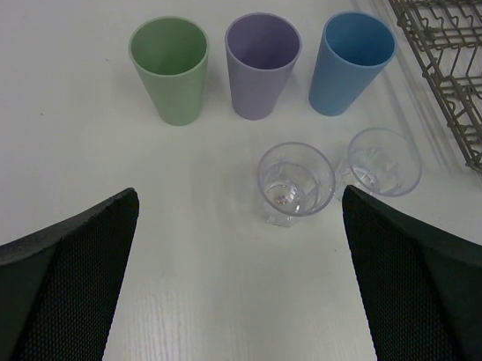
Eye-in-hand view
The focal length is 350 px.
Query: Which way, left or right in the camera's view, would the mint green cup at (168, 46) move if kicked on the side turned toward the lavender tumbler?
Result: left
Query: Which side edge of the frame is the blue cup at (358, 44) closest to: right or left?
Result: right
Query: If the mint green cup at (168, 46) is going to bump into the lavender tumbler by moving sideways, it has to move which way in the picture, left or right?
Result: right
